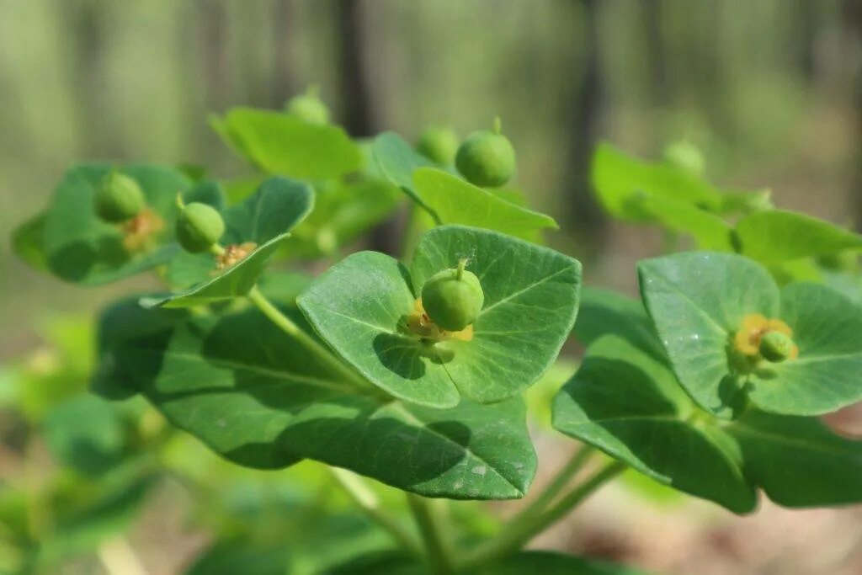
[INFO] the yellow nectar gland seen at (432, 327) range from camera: 10.1 cm
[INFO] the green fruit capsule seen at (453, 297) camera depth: 9.5 cm
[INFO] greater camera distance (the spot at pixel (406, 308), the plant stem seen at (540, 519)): the plant stem seen at (540, 519)
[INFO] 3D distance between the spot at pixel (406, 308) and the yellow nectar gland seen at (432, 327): 0.3 cm
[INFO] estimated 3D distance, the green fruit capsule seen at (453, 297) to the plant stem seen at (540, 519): 3.8 cm
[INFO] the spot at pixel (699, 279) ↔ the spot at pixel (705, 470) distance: 1.6 cm
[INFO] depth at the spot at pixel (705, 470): 10.8 cm
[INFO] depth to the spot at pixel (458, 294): 9.5 cm
